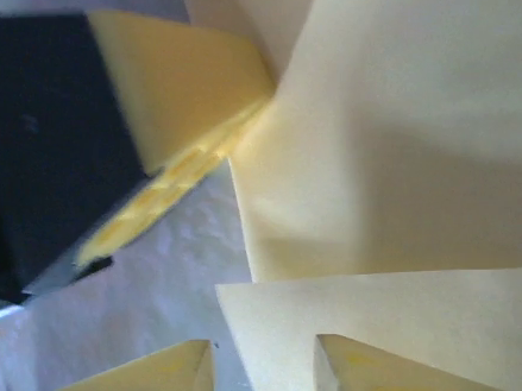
Quick check: fingertips to the paper at pixel (x=441, y=130), along the approach axis, how far?
1.6 centimeters
What is the two-direction offset between the gripper axis and the paper at pixel (x=441, y=130)?
[1] left: 3.4 centimeters and down: 4.3 centimeters [2] left: 3.4 centimeters and up: 4.3 centimeters [3] right: 3.4 centimeters and up: 4.3 centimeters [4] right: 3.4 centimeters and down: 4.3 centimeters
3
